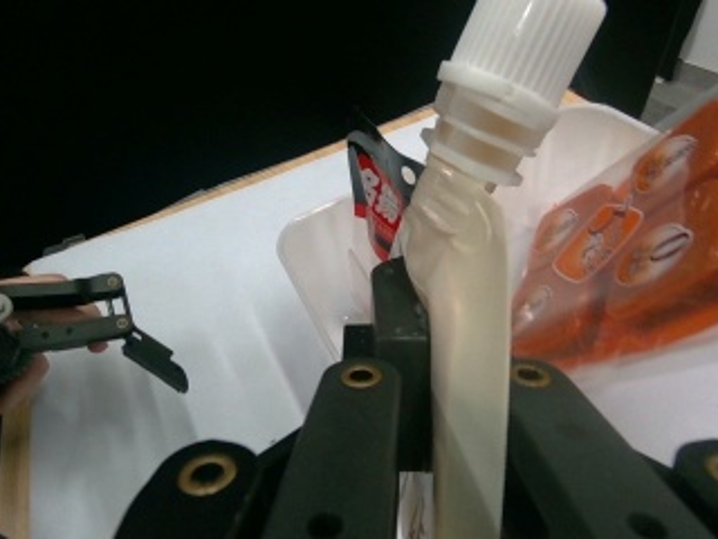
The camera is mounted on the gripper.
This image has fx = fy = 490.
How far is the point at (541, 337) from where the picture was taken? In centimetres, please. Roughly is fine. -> About 26 centimetres.
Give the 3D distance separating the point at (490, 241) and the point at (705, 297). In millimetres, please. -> About 155 millimetres.
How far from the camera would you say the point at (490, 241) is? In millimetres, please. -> About 71 millimetres.
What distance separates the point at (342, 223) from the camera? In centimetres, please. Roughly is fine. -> About 29 centimetres.
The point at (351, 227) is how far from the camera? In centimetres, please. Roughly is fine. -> About 30 centimetres.
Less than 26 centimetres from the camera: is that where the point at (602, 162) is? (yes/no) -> No.
